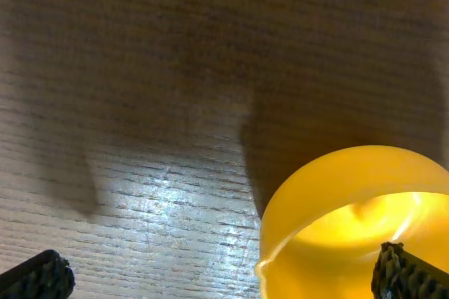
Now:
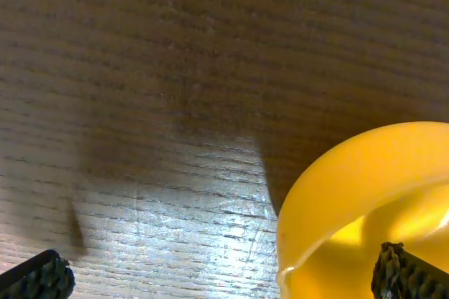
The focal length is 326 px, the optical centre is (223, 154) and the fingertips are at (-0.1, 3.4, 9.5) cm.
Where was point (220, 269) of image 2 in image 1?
[217, 273]
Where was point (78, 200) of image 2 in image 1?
[98, 213]
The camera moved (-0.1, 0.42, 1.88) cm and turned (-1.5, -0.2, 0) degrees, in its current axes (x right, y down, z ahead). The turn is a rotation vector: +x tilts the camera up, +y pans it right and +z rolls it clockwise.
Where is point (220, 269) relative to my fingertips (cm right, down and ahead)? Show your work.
Same point in image 1: (217, 273)
Lens distortion: small
Corrected for the turn = (217, 273) rotated by (1.5, 0.2, 0) degrees = (218, 263)
Shift in y = 263 - 269 = -6 px, too small to triangulate
Estimated depth ≈ 10.6 cm
Right of the camera = (x - centre x) × depth / focal length = (220 - 223) × 10.6 / 326 = -0.1 cm
Down from the camera = (y - centre y) × depth / focal length = (269 - 154) × 10.6 / 326 = 3.7 cm
Offset = (right, down, depth) - fingertips = (-0.1, 3.7, 10.6) - (-0.1, 3.4, 9.5) = (0.0, 0.3, 1.1) cm
If I closed now, would that point be between the fingertips? maybe
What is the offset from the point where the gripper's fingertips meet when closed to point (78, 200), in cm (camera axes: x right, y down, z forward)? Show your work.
Same point in image 1: (98, 213)
Lens distortion: small
Corrected for the turn = (98, 213) rotated by (1.5, 0.2, 0) degrees = (100, 204)
Shift in x = 100 - 78 = 22 px
Pixels from centre = 100 - 223 = -123 px
Depth = (focal length × move right - pixels from centre × move ahead) / shift = (326 × (-0.1) - (-123) × 1.88) / 22 = (-32.6 - (-231.24)) / 22 = 198.64 / 22 = 9.0 cm
Right of the camera = (x - centre x) × depth / focal length = (78 - 223) × 9.0 / 326 = -4.0 cm
Down from the camera = (y - centre y) × depth / focal length = (200 - 154) × 9.0 / 326 = 1.3 cm
Offset = (right, down, depth) - fingertips = (-4.0, 1.3, 9.0) - (-0.1, 3.4, 9.5) = (-3.9, -2.1, -0.5) cm
If I closed now, would that point be between the fingertips? no
